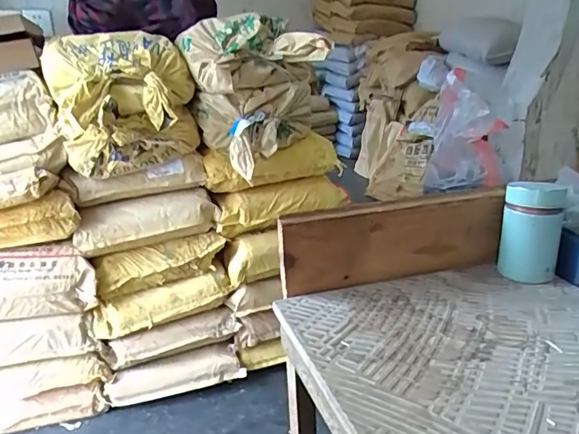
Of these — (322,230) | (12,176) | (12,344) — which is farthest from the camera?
(12,344)

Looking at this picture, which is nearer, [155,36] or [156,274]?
[155,36]

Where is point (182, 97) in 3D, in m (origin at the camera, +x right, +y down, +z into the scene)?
(-0.289, -0.323, 1.305)

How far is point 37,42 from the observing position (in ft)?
4.46

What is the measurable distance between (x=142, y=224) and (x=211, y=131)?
12.76 inches

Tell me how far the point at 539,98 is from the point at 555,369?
212.4cm

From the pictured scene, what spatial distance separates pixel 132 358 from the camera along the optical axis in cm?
142.0

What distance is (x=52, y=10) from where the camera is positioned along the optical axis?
149.8 centimetres

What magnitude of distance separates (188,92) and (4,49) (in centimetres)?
49.1

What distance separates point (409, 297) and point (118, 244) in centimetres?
100.0

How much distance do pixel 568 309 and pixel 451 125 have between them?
209.7 cm

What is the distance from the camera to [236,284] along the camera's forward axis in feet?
4.87

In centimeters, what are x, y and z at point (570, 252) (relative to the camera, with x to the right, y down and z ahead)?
(32.4, 4.1, 55.9)

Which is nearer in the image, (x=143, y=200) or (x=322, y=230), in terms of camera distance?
(x=322, y=230)

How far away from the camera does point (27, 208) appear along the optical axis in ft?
4.04

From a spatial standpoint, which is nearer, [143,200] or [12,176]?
[12,176]

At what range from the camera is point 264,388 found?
157.2 centimetres

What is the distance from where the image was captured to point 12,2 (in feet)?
4.85

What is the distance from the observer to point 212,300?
58.19 inches

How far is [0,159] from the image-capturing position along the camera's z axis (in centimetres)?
121.4

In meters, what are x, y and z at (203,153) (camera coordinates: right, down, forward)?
(-0.253, -0.187, 1.426)

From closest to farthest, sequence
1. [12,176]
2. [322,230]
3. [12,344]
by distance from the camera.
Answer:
[322,230] < [12,176] < [12,344]

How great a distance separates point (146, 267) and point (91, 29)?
0.68 meters
